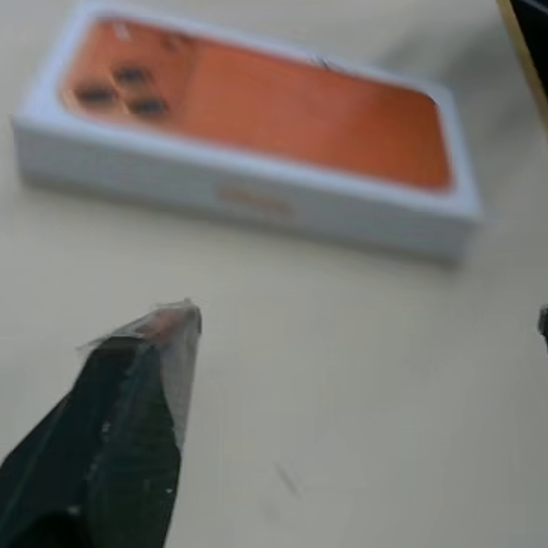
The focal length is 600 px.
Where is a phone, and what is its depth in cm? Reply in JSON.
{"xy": [294, 110], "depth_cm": 23.3}
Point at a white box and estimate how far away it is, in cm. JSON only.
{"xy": [145, 162], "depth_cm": 20.6}
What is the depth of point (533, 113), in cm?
33.9
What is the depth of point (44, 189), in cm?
20.7
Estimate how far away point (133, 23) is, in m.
0.236
